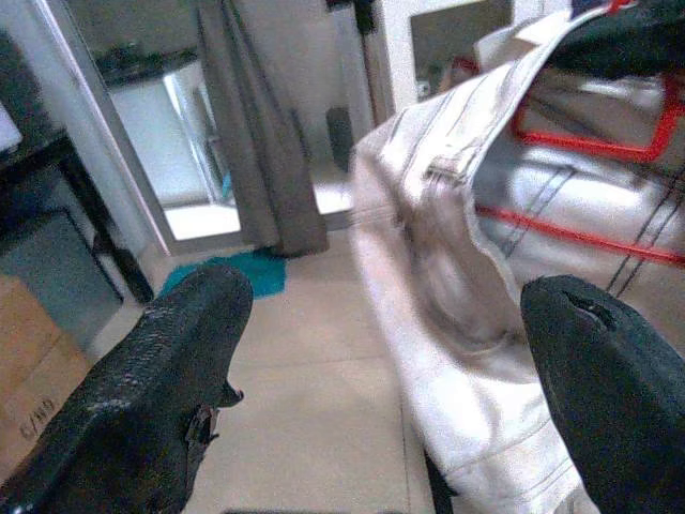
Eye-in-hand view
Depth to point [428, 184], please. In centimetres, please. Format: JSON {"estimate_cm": 28.3}
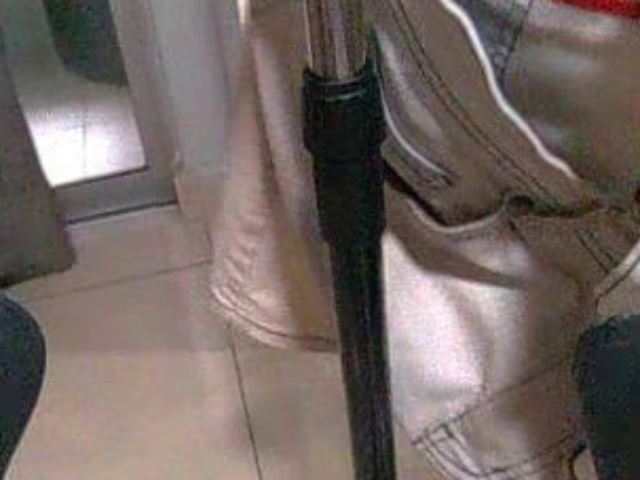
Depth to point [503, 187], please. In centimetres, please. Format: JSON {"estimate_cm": 33.9}
